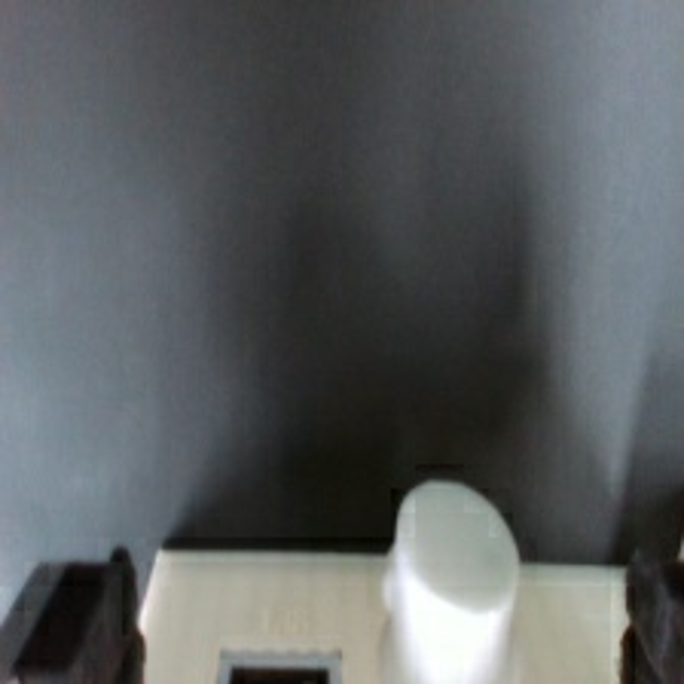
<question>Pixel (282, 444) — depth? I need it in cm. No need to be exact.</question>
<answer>Roughly 11 centimeters.</answer>
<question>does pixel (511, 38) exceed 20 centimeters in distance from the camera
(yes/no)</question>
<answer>no</answer>
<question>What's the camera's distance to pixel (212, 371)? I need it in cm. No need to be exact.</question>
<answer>About 10 centimeters from the camera.</answer>
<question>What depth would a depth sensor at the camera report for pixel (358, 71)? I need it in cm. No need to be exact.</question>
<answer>Looks like 9 centimeters.</answer>
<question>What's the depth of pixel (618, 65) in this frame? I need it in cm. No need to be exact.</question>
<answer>About 9 centimeters.</answer>
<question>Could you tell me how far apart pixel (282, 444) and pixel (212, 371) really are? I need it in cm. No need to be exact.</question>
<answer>They're about 2 centimeters apart.</answer>
